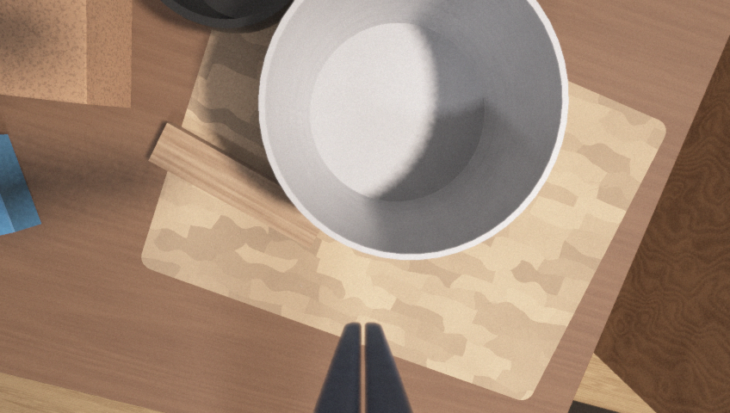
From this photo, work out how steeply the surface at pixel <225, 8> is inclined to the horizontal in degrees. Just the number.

0

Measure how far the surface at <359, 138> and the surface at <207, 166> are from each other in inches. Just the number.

4

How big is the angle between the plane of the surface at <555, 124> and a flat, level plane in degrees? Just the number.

88

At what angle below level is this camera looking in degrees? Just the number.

79

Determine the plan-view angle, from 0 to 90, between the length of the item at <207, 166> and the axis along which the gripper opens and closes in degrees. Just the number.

30

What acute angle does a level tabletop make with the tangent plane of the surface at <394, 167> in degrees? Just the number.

0

